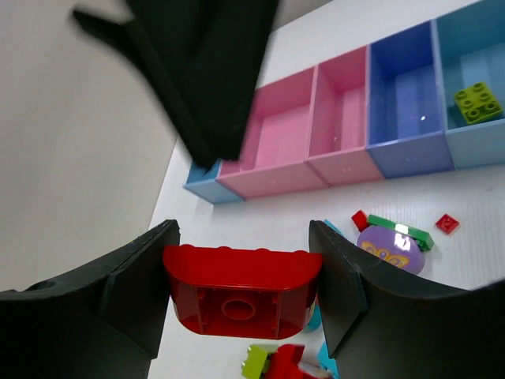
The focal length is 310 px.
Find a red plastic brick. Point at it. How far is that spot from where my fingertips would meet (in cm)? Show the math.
Where the fingertips would meet: pixel (242, 227), depth ≈ 14.9 cm
Red plastic brick: pixel (253, 294), depth ≈ 11.2 cm
Forward = object depth - fingertip depth = 11.2 - 14.9 = -3.7 cm
Right of the fingertips ≈ 0.5 cm
Down from the fingertips ≈ 2.0 cm
Total distance = √(forward² + right² + down²) = √((-3.7)² + 0.5² + 2.0²) = 4.2 cm
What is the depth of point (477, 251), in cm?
29.5
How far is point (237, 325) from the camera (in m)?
0.12
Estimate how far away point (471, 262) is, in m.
0.29
